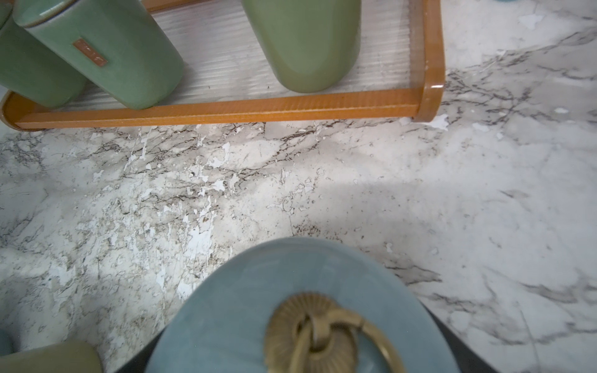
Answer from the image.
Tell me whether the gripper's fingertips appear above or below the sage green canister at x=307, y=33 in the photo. Below
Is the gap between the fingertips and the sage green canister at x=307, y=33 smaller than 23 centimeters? Yep
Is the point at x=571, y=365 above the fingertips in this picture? Nope
